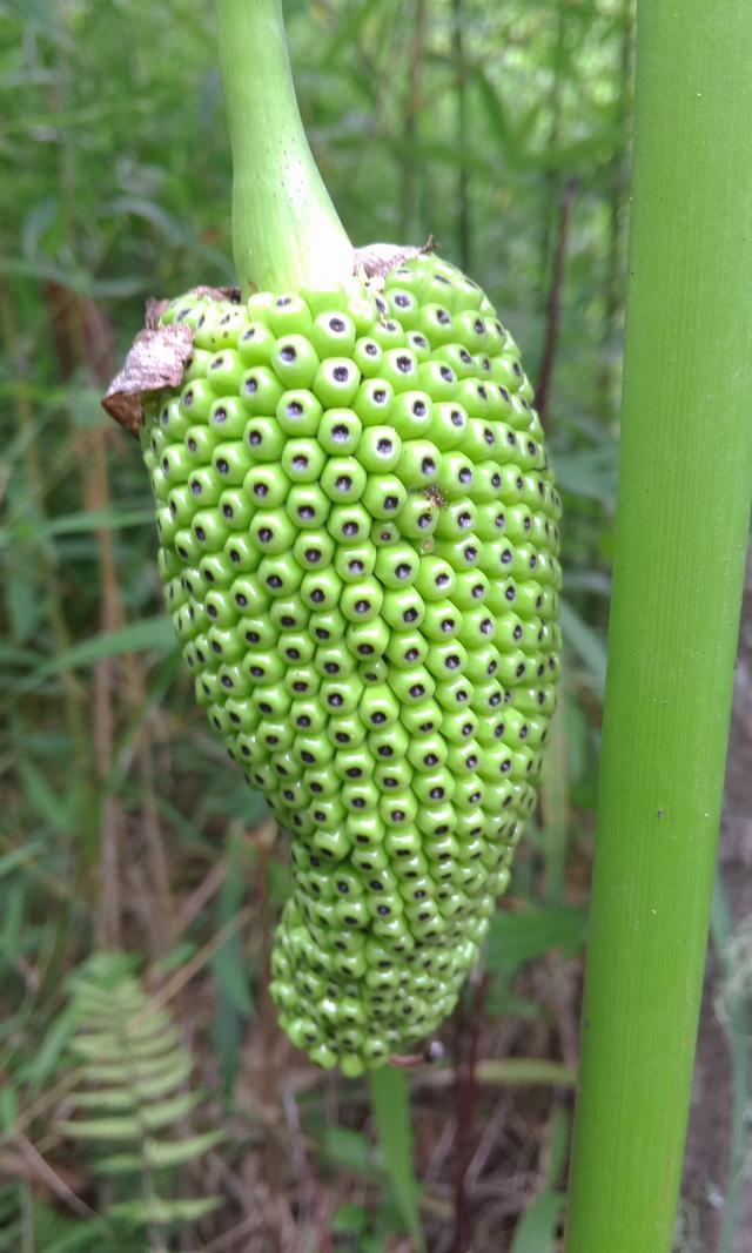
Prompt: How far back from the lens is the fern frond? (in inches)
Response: It's about 24.9 in away.

